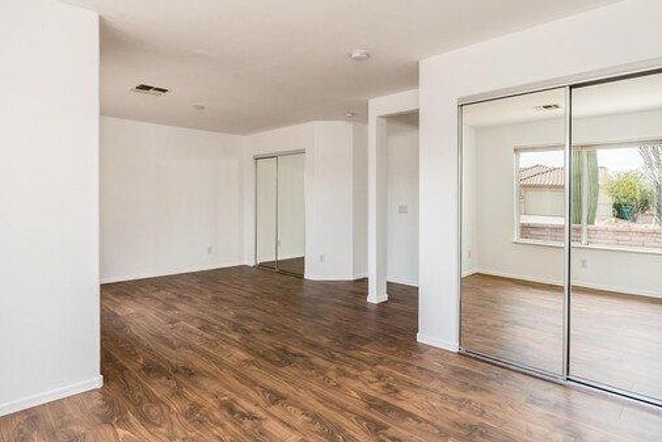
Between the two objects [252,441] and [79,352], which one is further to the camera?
[79,352]

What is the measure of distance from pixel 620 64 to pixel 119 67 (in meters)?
4.07

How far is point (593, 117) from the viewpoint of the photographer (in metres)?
2.65

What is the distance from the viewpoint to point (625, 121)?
2573 mm

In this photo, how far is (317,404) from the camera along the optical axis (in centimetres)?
250

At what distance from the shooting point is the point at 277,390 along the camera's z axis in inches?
106

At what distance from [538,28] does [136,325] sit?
447 cm

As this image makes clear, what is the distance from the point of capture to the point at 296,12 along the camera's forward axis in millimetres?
2529

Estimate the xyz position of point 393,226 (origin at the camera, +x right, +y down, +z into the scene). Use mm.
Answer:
(981, 75, 5966)

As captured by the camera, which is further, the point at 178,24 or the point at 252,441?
the point at 178,24

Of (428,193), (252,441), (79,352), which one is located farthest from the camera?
(428,193)

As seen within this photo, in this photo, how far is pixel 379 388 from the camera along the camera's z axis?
2690 millimetres

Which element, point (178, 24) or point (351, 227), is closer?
point (178, 24)

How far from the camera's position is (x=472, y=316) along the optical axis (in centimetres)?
335

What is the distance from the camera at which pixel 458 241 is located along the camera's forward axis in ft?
10.7

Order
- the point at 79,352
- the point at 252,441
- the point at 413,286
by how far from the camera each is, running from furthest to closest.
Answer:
the point at 413,286 > the point at 79,352 > the point at 252,441

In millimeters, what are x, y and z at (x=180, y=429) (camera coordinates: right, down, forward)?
(-853, 1178, 2226)

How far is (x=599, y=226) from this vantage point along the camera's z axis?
271cm

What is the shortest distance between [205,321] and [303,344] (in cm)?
124

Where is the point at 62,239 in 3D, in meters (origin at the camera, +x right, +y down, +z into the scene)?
(-1.74, 0.12, 2.51)

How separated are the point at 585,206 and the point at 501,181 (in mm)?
642

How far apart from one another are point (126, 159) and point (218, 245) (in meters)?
2.16

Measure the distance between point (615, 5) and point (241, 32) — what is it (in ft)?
8.30
